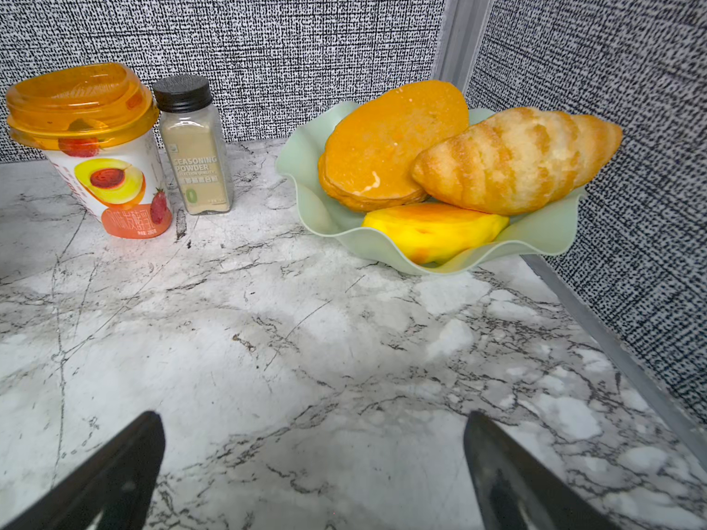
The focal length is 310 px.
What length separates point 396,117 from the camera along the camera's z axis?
275 mm

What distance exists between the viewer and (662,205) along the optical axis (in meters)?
0.262

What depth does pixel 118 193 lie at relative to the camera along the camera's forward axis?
222 mm

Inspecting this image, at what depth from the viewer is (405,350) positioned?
214mm

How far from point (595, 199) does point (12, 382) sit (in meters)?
0.467

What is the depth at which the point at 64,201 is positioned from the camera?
0.964 feet

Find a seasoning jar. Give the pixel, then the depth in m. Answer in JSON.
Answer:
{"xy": [196, 150], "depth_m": 0.245}

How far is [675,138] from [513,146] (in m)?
0.125

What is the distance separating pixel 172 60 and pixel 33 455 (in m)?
0.382

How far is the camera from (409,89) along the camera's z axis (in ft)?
0.952

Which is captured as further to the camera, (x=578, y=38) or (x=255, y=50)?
(x=255, y=50)

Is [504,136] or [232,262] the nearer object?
[504,136]

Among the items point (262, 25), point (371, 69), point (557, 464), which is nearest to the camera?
point (557, 464)

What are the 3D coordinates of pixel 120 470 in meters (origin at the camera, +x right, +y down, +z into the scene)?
(-0.056, 0.046, 0.069)

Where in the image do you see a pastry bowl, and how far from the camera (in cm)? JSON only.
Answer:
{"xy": [543, 236], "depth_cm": 21.8}

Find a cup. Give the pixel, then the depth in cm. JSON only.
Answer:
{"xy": [93, 150], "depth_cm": 19.2}

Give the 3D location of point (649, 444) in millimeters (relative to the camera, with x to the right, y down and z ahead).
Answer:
(155, 89, 190)

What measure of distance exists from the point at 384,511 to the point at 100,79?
0.317 meters

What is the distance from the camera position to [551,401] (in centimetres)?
20.0

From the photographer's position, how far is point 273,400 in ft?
0.598
